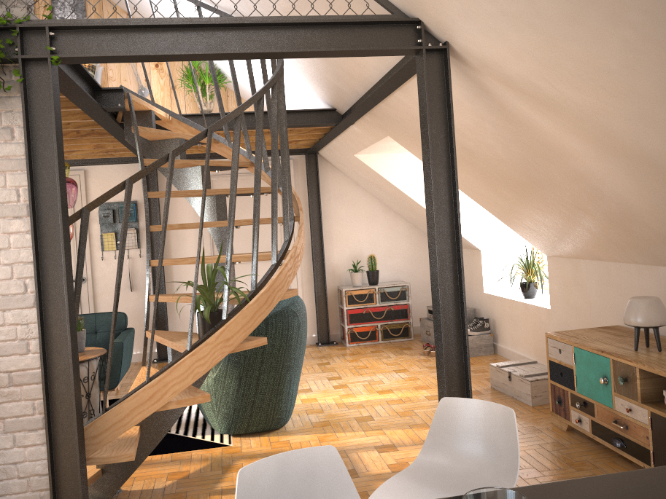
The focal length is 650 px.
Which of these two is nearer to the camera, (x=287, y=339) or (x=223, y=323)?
(x=223, y=323)

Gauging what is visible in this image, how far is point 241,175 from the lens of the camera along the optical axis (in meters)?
7.83

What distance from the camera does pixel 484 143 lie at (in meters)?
4.16

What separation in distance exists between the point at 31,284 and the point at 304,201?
16.8 ft

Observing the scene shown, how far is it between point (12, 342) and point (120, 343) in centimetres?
274

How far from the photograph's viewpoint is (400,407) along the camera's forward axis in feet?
17.0

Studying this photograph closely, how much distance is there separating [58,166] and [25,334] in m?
0.80

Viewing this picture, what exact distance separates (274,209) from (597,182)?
1864 mm

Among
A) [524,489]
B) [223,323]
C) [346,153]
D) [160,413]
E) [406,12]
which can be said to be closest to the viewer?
[524,489]

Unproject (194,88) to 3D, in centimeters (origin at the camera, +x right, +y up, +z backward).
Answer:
(-156, 181, -721)

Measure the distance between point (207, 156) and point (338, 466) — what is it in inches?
79.8

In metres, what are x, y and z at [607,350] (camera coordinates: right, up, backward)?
(1.63, -0.60, -3.87)

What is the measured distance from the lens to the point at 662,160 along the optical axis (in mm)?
2971

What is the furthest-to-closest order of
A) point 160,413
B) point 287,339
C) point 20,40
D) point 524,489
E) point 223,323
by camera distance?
1. point 287,339
2. point 160,413
3. point 223,323
4. point 20,40
5. point 524,489

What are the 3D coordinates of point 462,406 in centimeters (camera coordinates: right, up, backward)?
(45, -55, -229)

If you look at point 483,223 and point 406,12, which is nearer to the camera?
point 406,12

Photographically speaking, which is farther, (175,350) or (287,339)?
(287,339)

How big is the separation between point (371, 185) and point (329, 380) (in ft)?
8.24

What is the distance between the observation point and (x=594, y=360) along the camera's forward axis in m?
3.95

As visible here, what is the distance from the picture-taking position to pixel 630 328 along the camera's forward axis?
447 cm

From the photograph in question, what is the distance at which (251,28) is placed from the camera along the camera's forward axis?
312 cm

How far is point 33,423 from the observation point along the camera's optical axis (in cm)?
305

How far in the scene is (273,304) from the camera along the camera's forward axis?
3.70 meters
